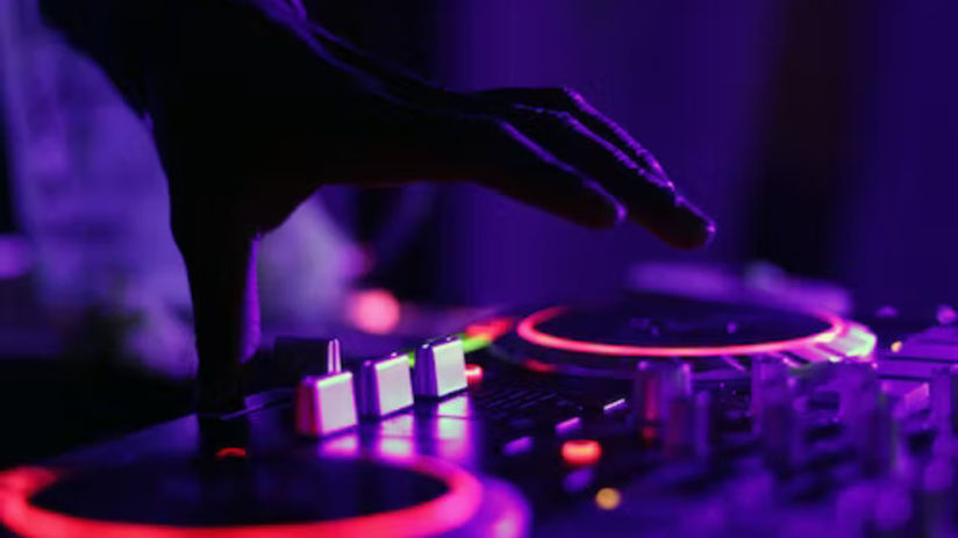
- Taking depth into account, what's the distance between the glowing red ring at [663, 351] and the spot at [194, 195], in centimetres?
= 20.5
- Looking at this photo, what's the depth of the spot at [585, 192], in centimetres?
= 52.9
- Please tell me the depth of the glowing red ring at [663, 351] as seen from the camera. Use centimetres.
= 63.0
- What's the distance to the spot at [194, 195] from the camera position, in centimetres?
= 57.6
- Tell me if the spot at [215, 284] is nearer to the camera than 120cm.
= yes
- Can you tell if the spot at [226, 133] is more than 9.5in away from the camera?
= yes
